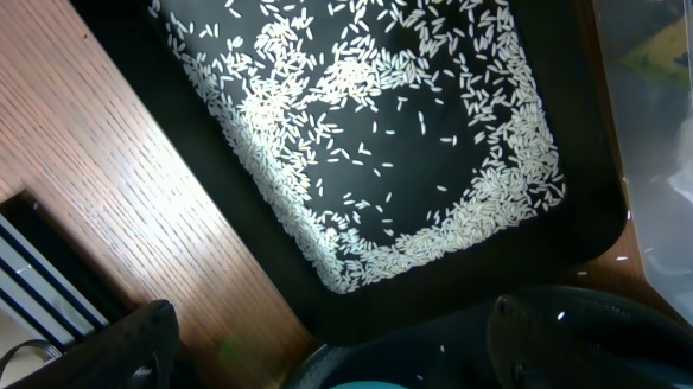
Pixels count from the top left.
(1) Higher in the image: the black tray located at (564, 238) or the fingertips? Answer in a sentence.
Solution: The black tray located at (564, 238) is higher in the image.
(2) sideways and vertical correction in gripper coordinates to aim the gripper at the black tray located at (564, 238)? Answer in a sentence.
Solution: To line the gripper up with the black tray located at (564, 238) in its own frame, it should move 134 mm to the right and 56 mm down.
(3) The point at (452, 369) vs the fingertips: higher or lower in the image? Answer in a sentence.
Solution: The point at (452, 369) is lower in the image.
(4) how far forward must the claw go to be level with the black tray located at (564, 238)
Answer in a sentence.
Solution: To be level with the black tray located at (564, 238), the gripper must still advance 115 mm.
